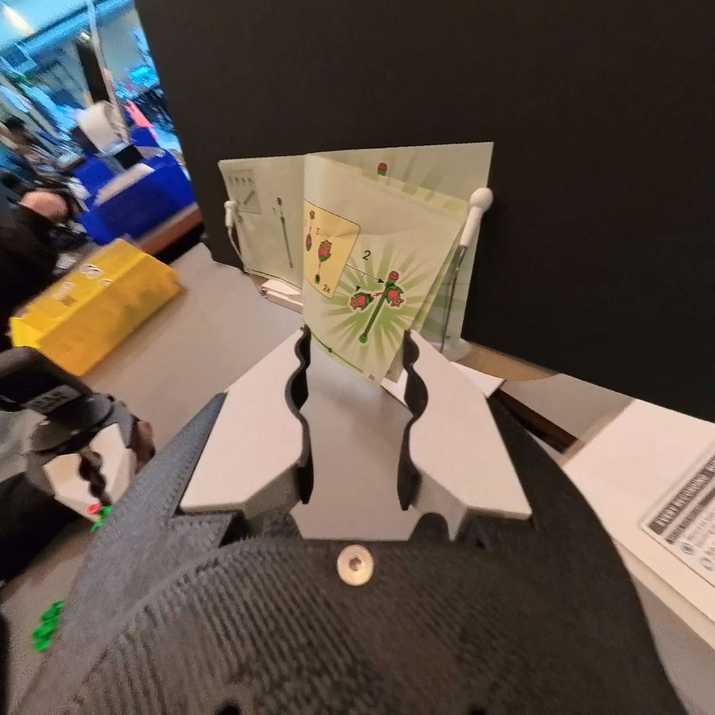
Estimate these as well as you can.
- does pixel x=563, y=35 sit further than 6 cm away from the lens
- yes
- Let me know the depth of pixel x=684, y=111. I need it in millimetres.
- Looks like 93 mm.
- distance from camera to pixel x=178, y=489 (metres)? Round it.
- It's about 0.07 m away.
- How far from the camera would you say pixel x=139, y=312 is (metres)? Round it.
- Around 0.64 m.
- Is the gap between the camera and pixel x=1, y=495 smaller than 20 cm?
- no
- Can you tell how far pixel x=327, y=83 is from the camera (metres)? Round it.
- 0.17 m.
